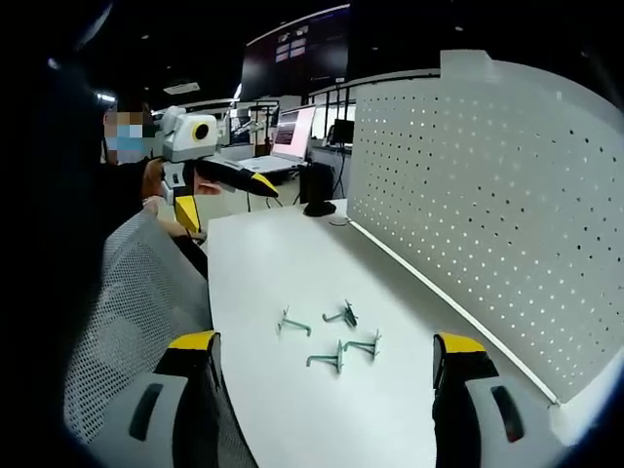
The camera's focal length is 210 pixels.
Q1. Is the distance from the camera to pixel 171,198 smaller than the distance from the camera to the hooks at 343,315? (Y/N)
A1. Y

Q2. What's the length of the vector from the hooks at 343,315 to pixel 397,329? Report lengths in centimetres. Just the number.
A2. 8.4

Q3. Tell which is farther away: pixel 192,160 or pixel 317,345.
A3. pixel 317,345

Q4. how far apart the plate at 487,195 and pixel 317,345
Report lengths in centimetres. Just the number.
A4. 31.4

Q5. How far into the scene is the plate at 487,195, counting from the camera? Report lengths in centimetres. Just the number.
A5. 21.7

